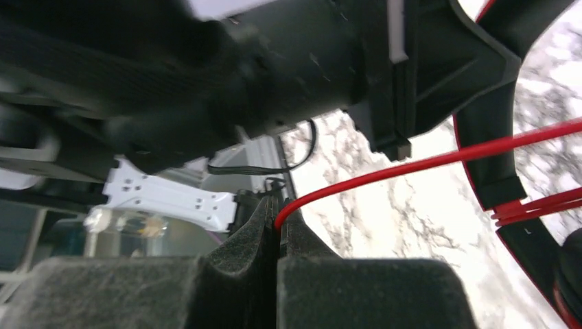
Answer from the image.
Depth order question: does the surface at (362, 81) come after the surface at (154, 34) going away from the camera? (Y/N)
Y.

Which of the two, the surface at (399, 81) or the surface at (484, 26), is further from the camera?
The surface at (484, 26).

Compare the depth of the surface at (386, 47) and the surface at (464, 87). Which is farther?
The surface at (464, 87).

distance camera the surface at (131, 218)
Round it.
~86 centimeters.

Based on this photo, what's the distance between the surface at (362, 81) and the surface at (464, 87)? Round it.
~7 centimeters.

